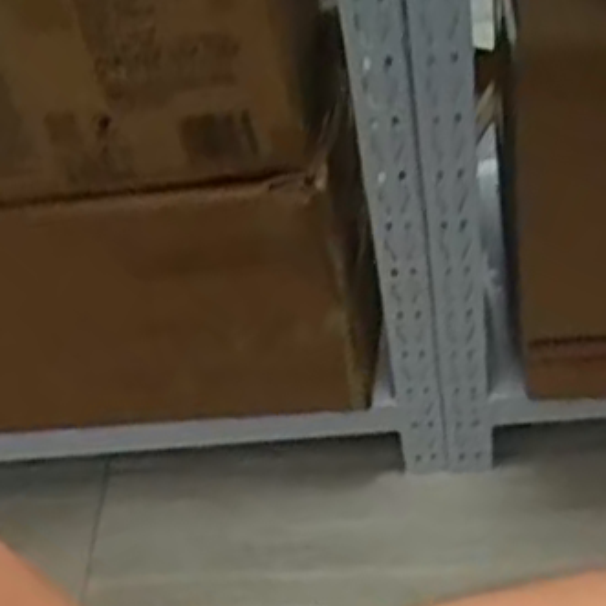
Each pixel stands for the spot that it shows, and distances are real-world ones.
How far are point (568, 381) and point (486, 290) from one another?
0.158m

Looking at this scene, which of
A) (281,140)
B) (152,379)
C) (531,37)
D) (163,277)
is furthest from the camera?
(152,379)

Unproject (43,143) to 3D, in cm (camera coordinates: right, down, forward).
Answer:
(-21.9, -13.5, 96.9)

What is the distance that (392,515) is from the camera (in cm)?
121.7

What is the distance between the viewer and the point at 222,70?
914 mm

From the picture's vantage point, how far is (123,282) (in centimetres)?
108.3

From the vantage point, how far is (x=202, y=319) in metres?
1.118

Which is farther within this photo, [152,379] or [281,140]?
[152,379]

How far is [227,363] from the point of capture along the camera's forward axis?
116.8 centimetres

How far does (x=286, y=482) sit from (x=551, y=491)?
0.302 m

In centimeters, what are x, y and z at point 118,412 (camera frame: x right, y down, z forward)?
(-20.1, 12.0, 124.3)

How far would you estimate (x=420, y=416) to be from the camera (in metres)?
1.215

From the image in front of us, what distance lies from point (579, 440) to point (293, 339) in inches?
13.96

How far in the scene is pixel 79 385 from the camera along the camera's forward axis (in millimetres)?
1214

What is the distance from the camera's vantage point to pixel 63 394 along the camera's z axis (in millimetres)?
1221

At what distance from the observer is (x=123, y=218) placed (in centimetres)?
102.0

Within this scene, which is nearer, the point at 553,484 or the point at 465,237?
the point at 465,237

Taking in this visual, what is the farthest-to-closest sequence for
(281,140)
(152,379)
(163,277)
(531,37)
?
(152,379) > (163,277) > (281,140) > (531,37)

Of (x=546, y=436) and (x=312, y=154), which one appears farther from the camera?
(x=546, y=436)

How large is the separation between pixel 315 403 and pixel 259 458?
0.119 metres

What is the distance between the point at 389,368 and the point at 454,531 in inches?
7.90

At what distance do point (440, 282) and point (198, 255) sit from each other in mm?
232

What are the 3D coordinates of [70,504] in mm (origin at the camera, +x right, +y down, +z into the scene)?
(-280, 244, 1384)
